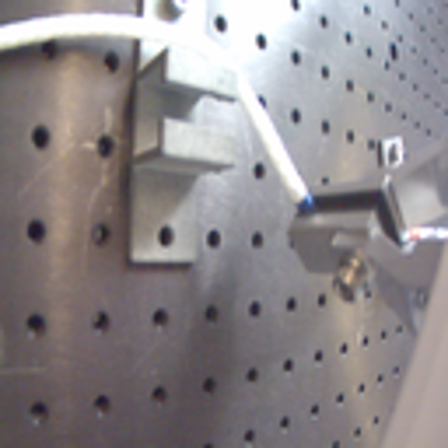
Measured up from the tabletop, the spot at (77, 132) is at 0.00 m.
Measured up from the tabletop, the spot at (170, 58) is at 0.03 m.
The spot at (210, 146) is 0.03 m above the tabletop.
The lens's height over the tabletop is 0.13 m.
